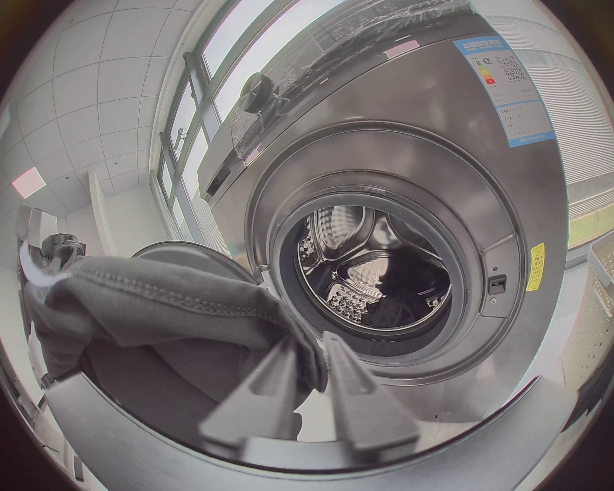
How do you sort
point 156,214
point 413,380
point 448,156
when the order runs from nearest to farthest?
1. point 448,156
2. point 413,380
3. point 156,214

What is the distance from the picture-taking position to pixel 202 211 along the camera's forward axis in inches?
76.31

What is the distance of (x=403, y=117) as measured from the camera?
0.114 meters

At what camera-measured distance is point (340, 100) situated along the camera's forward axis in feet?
0.443

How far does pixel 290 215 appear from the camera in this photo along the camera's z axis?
9.53 inches

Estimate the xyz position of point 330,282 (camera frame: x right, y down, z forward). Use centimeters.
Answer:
(8.2, 13.2, 58.7)

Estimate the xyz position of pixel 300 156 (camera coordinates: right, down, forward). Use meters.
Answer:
(-0.009, -0.114, 0.197)

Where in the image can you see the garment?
(172, 301)

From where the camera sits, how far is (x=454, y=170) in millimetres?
111

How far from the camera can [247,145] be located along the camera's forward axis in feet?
0.728

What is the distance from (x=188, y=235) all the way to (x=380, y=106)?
325.7cm

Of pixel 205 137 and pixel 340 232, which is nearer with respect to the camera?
pixel 340 232

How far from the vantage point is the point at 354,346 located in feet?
1.013

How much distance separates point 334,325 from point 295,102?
0.418 m

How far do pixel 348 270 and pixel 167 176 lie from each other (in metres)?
3.423

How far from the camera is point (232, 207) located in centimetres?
31.5

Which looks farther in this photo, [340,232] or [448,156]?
[340,232]

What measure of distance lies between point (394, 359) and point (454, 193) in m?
0.278
